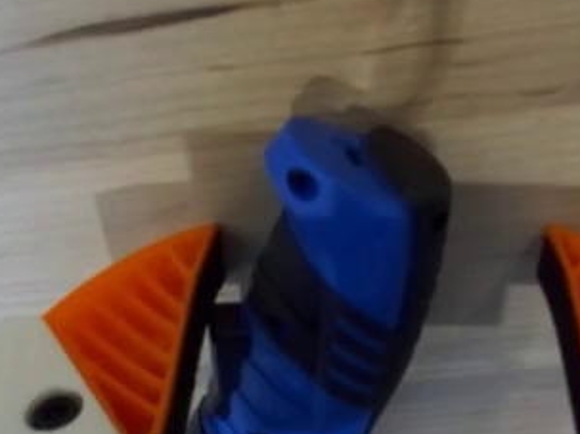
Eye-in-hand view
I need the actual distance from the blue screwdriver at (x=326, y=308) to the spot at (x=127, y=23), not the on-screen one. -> Estimated: 8.1 cm.
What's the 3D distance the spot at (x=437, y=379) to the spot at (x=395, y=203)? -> Looks like 10.0 cm.
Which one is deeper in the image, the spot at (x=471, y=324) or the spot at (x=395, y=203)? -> The spot at (x=471, y=324) is further away.
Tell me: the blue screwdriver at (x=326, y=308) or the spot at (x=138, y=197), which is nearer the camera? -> That would be the blue screwdriver at (x=326, y=308).
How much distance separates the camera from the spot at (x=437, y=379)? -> About 22.6 cm.
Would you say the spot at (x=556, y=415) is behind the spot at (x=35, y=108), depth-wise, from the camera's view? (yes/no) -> yes
